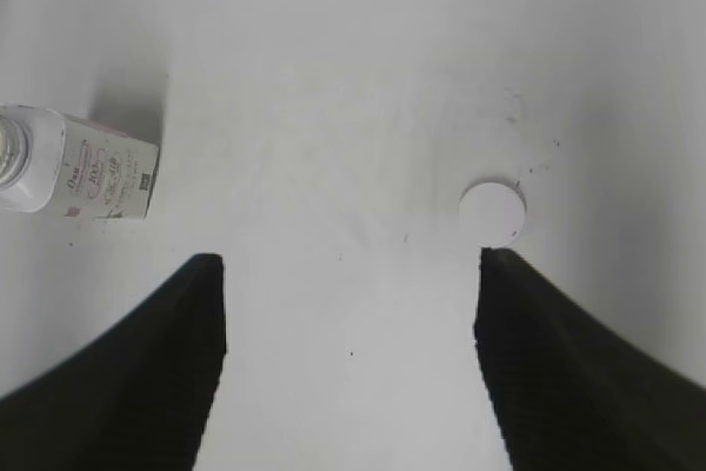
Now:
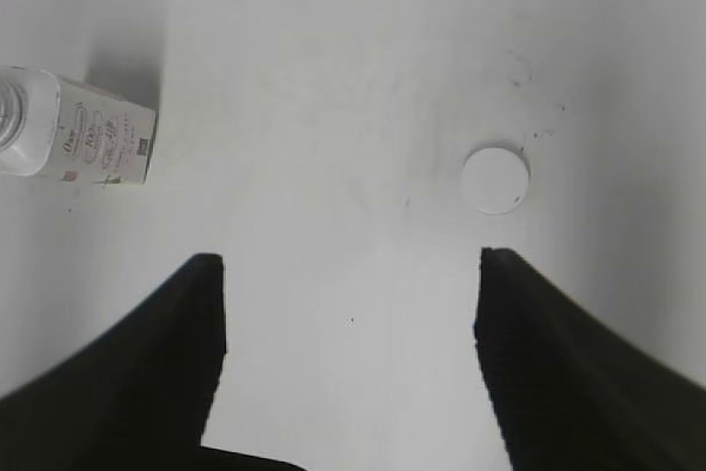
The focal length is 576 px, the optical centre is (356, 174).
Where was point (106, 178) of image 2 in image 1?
[108, 213]
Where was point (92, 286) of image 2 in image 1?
[92, 321]
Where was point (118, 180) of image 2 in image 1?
[119, 215]
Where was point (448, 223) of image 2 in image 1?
[447, 257]
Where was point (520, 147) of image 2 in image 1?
[516, 182]
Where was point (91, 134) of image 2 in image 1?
[94, 171]
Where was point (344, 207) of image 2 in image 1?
[343, 241]
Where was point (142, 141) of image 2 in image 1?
[144, 176]
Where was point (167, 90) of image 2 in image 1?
[170, 125]
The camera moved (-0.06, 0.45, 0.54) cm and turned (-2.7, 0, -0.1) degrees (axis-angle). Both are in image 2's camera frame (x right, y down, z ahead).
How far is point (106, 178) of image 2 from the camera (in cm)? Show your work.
Same point in image 1: (108, 213)
Lens distortion: small
Without the rotation = (108, 213) rotated by (2.7, 0, 0.1) degrees = (108, 185)
Shift in y = 185 - 178 = 7 px, too small to triangulate
Depth ≈ 36.1 cm
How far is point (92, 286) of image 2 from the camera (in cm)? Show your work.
Same point in image 1: (92, 321)
Lens distortion: small
Without the rotation = (92, 321) rotated by (2.7, 0, 0.1) degrees = (95, 292)
Shift in y = 292 - 286 = 6 px, too small to triangulate
Depth ≈ 40.1 cm
